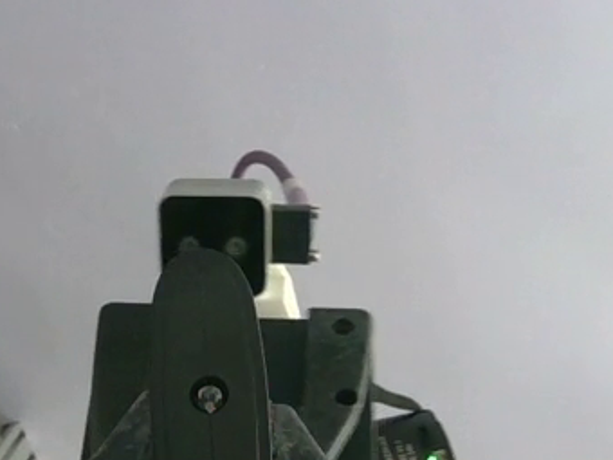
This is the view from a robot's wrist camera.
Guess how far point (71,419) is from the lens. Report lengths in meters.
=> 0.834
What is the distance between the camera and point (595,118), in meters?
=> 0.800
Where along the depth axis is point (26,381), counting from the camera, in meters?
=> 0.819
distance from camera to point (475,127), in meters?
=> 0.795
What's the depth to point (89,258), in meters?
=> 0.796
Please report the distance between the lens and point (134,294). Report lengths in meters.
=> 0.807
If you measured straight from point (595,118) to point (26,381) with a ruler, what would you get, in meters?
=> 0.646
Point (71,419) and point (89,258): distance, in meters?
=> 0.189
